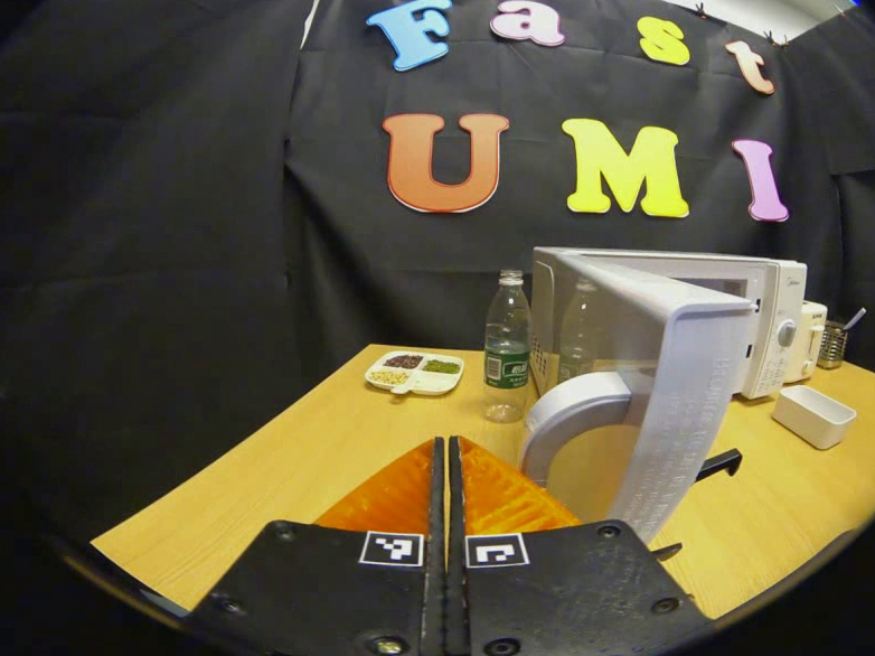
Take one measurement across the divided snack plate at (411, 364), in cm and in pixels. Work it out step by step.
Physical size ≈ 15.7 cm
Edges: (365, 371), (460, 375)
Size in the image = √((460 − 365)² + (375 − 371)²) = 95 px
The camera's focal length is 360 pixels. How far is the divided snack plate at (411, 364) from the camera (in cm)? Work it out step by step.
Depth = focal length × physical size / size in the image = 360 × 15.7 / 95 = 59.5 cm
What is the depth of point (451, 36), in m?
0.801
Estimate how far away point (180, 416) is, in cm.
52.2
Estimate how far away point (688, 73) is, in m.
0.750
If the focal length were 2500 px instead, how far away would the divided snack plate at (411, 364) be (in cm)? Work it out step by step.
Depth = focal length × physical size / size in the image = 2500 × 15.7 / 95 = 413.2 cm
